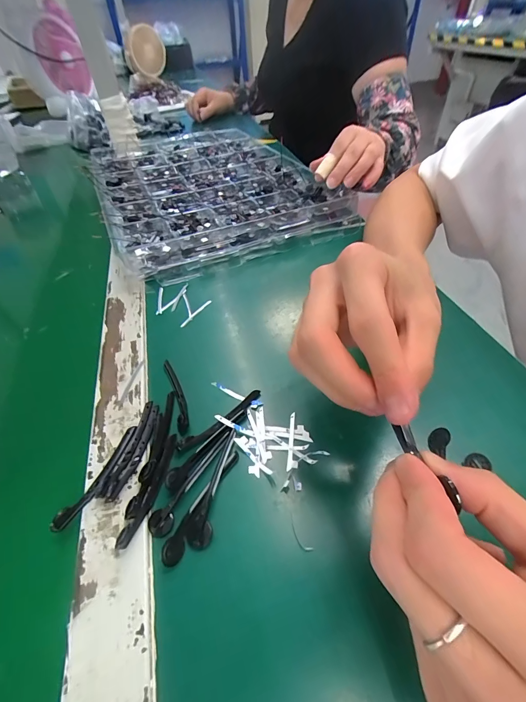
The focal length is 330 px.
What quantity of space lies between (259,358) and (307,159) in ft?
2.519

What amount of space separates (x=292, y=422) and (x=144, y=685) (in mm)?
153

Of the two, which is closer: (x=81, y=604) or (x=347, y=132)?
(x=81, y=604)

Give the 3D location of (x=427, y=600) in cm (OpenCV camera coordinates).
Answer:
(5.1, 7.7, 10.1)

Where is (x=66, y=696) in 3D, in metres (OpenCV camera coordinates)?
(-0.088, 0.155, 0.146)

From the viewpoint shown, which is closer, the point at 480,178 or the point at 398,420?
the point at 398,420

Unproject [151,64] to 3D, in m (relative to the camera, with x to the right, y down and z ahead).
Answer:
(-0.439, -1.132, 1.287)

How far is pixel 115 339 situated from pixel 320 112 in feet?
2.511

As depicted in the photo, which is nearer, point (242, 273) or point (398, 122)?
point (242, 273)

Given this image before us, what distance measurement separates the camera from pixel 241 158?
0.576m

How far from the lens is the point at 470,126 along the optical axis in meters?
0.327

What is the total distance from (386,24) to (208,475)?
0.956 m

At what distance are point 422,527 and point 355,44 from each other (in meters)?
0.932

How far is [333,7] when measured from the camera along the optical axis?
625 millimetres

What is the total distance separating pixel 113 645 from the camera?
157 mm

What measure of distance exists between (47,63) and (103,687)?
150.6cm

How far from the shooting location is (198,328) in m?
0.317

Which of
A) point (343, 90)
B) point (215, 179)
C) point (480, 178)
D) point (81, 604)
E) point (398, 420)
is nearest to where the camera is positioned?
point (398, 420)

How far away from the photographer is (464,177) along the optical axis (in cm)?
31.0

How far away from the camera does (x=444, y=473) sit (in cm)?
13.5

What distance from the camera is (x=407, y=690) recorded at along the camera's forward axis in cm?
15.2

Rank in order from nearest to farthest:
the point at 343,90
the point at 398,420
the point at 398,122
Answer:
the point at 398,420 → the point at 398,122 → the point at 343,90

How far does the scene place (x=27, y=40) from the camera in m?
0.926
